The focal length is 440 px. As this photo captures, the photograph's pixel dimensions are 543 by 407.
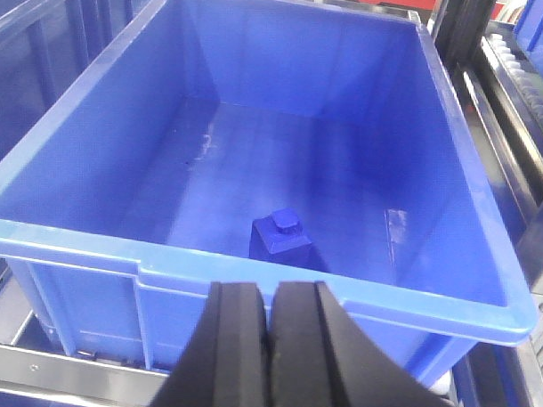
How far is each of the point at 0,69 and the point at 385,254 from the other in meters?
0.461

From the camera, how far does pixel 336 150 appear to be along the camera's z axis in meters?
0.642

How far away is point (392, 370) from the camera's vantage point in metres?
0.079

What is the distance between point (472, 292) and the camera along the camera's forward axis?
316 mm

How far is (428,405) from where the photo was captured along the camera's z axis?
2.68 inches

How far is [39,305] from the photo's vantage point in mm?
333

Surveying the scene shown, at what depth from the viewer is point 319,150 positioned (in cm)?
63.8

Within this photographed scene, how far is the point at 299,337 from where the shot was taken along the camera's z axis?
91 millimetres

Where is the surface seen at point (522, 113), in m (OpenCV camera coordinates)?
(0.434, -0.156, 0.767)

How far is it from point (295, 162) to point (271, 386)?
543 mm

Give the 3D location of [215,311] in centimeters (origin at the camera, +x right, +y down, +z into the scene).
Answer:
(-1.2, 2.4, 9.8)

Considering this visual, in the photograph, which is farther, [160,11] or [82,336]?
[160,11]

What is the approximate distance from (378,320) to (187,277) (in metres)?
0.115

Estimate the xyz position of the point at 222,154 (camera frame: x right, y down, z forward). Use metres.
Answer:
(-0.068, -0.068, 0.605)

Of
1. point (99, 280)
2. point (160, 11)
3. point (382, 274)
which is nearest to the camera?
point (99, 280)

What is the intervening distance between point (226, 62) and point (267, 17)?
0.091 metres

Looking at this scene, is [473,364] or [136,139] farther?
[136,139]

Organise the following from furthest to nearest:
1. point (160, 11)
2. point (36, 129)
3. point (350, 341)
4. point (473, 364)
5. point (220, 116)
point (220, 116)
point (160, 11)
point (473, 364)
point (36, 129)
point (350, 341)

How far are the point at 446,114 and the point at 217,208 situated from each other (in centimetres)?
27.2

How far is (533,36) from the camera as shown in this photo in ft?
3.178

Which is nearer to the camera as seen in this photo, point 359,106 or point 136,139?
point 136,139

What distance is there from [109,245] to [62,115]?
5.79 inches

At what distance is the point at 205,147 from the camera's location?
2.005ft
